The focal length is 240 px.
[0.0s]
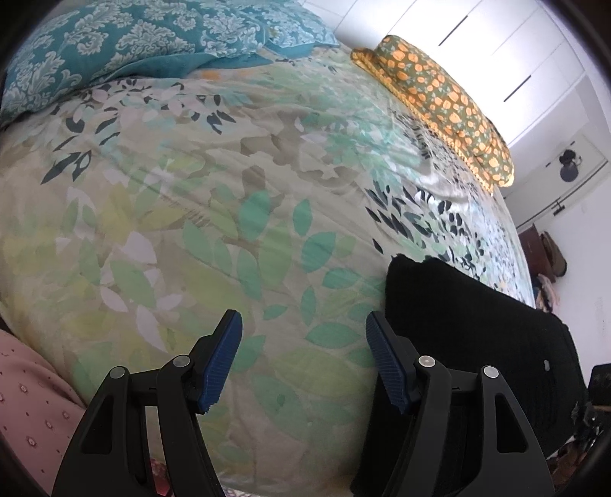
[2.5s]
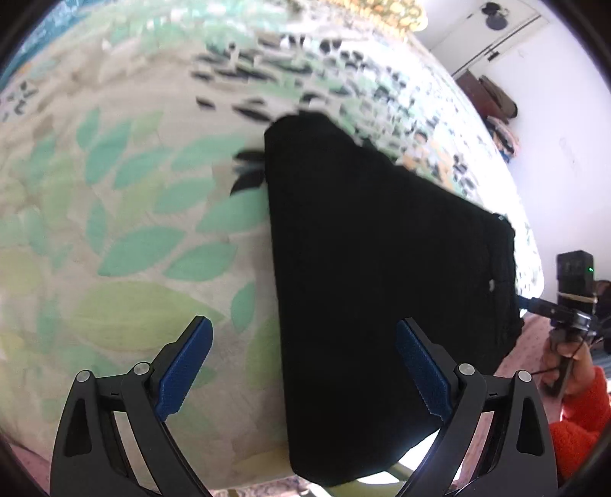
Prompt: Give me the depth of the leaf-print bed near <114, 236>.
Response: Somewhere near 114 mm.

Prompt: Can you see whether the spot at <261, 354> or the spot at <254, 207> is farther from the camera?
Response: My answer is the spot at <254, 207>.

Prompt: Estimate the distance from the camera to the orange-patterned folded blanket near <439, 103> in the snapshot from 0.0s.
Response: Roughly 760 mm from the viewpoint.

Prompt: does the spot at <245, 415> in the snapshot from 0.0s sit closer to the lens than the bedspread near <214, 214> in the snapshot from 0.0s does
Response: Yes.

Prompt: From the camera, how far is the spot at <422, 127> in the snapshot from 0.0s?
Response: Close to 816 mm.

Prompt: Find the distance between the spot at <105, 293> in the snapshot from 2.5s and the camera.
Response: About 102 mm from the camera.

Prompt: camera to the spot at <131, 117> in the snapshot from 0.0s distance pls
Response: It's roughly 217 mm from the lens.

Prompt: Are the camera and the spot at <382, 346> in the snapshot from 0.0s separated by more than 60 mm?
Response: Yes.

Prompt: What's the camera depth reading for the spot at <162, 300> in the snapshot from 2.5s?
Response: Maybe 117 mm.

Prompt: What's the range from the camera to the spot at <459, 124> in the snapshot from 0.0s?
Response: 782 mm.

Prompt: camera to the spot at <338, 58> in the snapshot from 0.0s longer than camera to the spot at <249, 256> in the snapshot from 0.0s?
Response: Yes.

